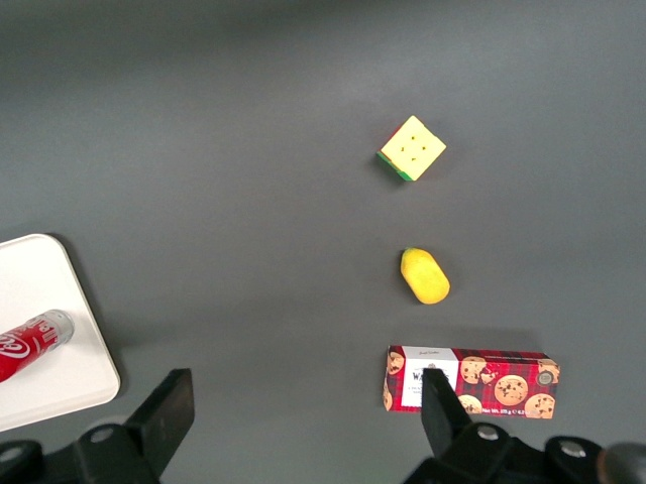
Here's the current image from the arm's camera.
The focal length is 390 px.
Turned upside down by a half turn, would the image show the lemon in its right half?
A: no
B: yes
A
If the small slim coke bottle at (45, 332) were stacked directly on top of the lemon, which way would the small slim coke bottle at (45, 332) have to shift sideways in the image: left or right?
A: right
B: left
A
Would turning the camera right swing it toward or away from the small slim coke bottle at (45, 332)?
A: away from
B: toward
A
